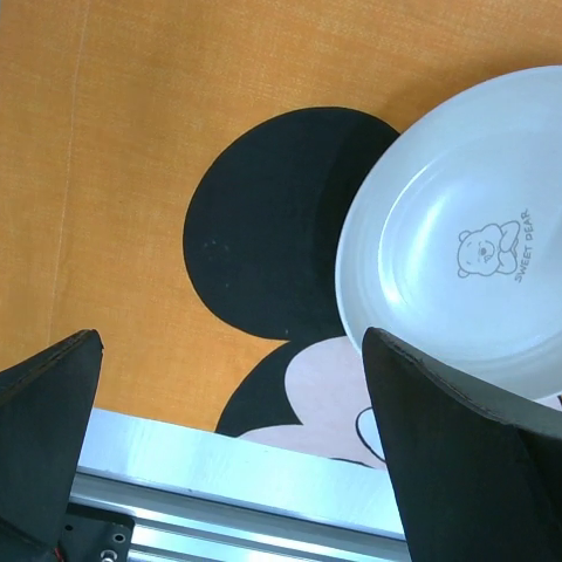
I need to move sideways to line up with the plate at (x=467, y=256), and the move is 14 cm to the right.
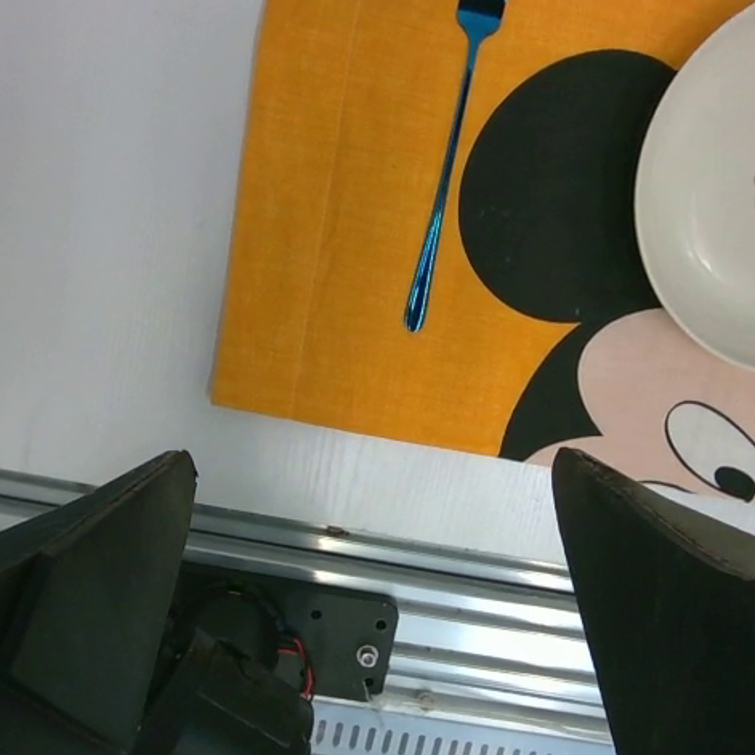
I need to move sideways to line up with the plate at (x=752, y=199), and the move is 21 cm to the right.
